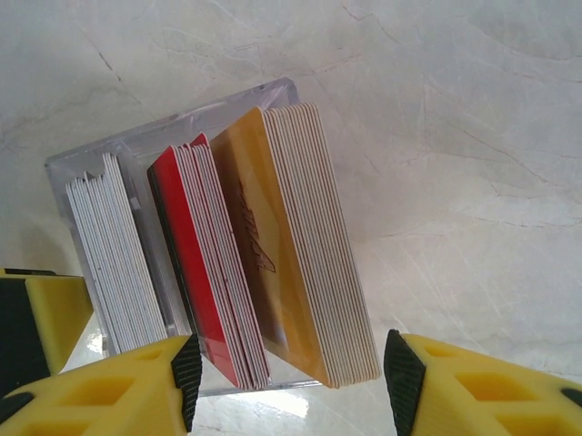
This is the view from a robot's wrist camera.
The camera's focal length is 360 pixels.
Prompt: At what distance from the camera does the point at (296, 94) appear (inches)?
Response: 6.8 inches

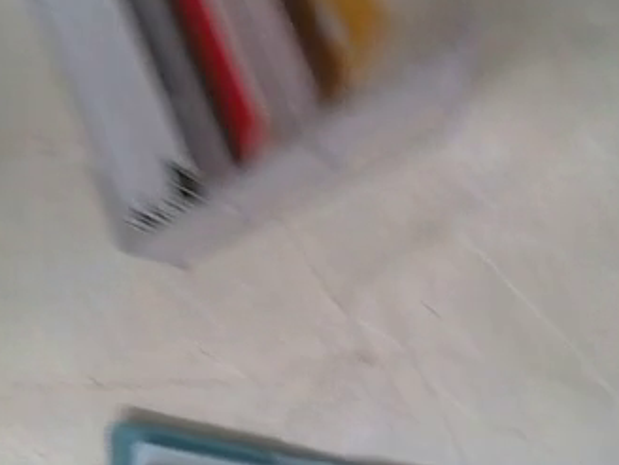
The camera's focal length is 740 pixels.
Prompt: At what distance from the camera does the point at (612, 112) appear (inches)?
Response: 6.9 inches

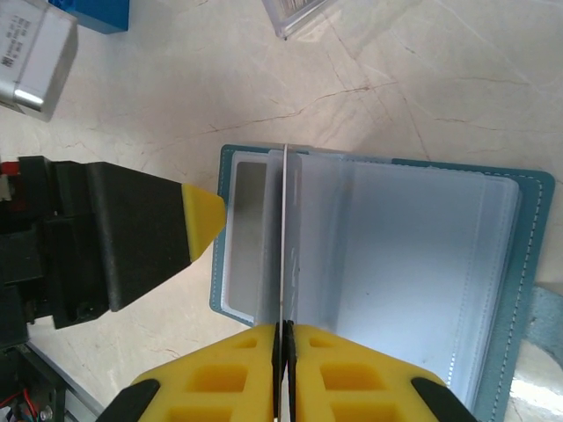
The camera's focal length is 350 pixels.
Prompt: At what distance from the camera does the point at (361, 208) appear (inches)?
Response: 6.4 inches

